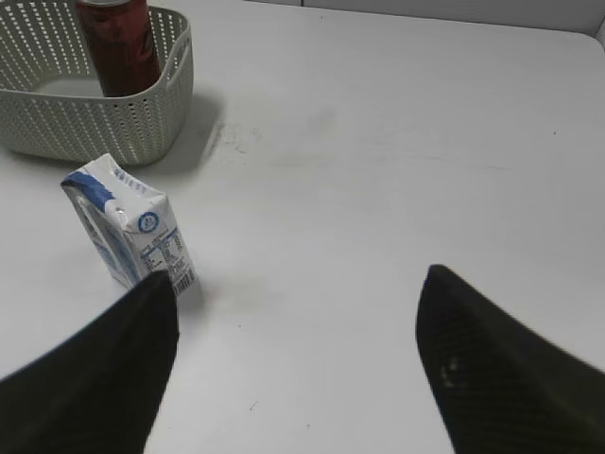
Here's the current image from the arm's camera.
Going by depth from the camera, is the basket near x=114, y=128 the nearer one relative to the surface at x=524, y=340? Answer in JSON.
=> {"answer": false}
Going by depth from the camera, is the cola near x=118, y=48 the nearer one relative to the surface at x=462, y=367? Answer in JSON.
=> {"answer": false}
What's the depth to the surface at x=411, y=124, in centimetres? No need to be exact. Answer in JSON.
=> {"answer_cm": 48}
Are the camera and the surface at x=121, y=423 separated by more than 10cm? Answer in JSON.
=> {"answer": false}
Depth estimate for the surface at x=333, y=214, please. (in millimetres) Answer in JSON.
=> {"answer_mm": 400}
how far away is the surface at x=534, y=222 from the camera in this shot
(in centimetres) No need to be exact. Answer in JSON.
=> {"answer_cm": 40}
